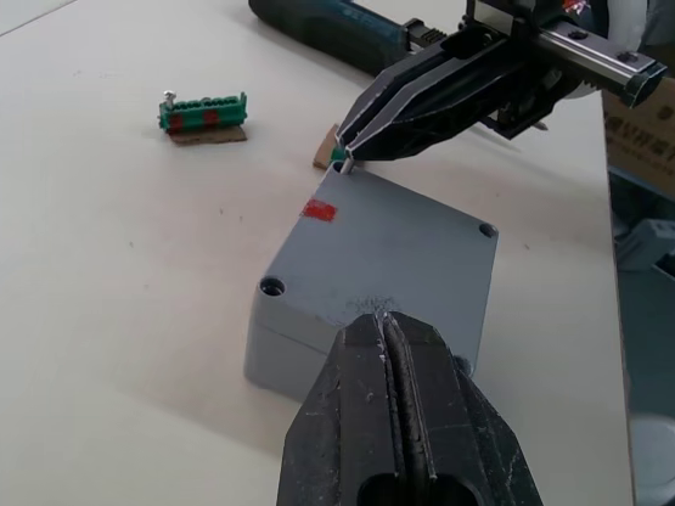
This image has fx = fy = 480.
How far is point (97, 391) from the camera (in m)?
0.174
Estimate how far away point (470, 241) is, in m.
0.185
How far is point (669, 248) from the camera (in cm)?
133.5
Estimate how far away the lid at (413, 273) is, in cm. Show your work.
Real size: about 7.5 cm
Edge pixels: (281, 249), (488, 287)
Apparent size = sqrt((488 - 281)^2 + (287 - 249)^2) = 210 px
Distance from the camera = focal length * real size / apparent size = 480 * 7.5 / 210 = 17.1 cm
